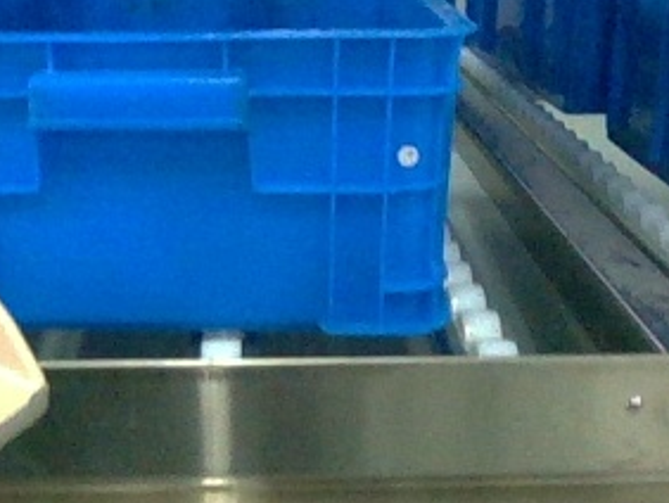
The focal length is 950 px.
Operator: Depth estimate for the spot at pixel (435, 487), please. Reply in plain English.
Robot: The range from the camera to the spot at pixel (435, 487) is 50.1 cm.
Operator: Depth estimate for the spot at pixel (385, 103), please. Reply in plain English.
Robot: The range from the camera to the spot at pixel (385, 103) is 45.3 cm.
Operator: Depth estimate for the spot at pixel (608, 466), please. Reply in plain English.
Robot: The range from the camera to the spot at pixel (608, 466) is 49.9 cm.
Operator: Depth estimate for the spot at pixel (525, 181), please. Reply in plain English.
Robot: The range from the camera to the spot at pixel (525, 181) is 74.3 cm.
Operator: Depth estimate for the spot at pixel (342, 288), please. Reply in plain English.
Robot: The range from the camera to the spot at pixel (342, 288) is 49.6 cm.
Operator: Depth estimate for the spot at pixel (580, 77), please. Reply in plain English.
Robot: The range from the camera to the spot at pixel (580, 77) is 94.3 cm.
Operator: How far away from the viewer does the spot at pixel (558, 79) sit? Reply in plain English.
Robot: From where the picture was taken, the spot at pixel (558, 79) is about 97.4 cm away.
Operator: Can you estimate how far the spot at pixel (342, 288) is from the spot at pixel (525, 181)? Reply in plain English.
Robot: The distance of the spot at pixel (525, 181) from the spot at pixel (342, 288) is about 29.4 cm.
